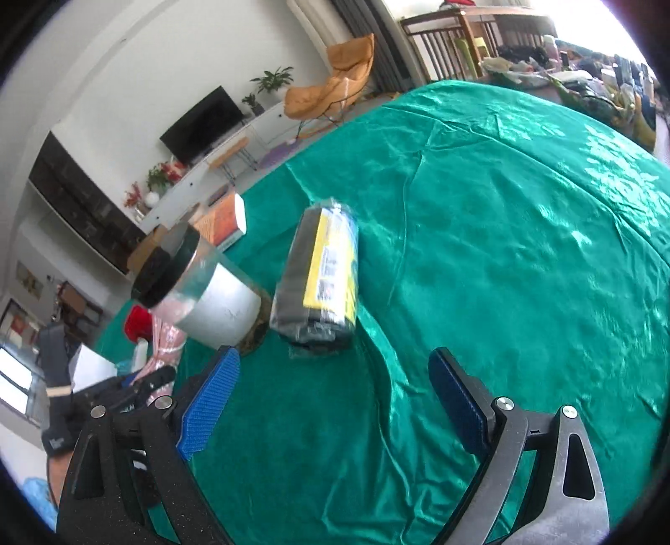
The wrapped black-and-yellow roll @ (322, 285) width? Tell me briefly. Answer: Around 56 mm across.
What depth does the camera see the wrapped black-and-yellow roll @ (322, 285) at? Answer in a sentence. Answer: I'd estimate 174 mm.
